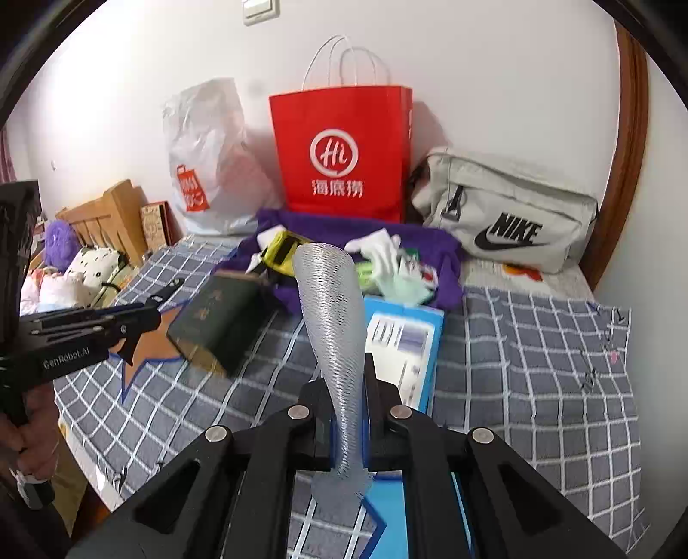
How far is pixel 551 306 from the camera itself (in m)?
0.33

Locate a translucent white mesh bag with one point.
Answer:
[333, 331]

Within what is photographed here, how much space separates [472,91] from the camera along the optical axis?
34.9 cm

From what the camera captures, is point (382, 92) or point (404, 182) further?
point (404, 182)

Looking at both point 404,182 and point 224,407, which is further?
point 404,182

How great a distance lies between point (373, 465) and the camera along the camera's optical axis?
0.06 meters

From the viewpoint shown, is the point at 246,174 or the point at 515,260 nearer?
the point at 515,260

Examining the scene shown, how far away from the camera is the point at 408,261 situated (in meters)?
0.37

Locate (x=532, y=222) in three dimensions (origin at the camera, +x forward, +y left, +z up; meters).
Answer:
(0.348, -0.300, 0.116)

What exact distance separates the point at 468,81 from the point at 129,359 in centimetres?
62.2

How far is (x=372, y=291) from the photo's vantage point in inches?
13.60

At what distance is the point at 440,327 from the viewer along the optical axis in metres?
0.25

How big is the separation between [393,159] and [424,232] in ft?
0.44

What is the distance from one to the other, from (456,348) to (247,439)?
27.8 cm

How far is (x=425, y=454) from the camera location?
5.7 centimetres

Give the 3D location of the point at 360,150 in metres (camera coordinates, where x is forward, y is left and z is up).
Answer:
(0.384, -0.018, 0.229)

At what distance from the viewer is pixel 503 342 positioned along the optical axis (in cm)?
28.3

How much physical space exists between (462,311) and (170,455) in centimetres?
40.3
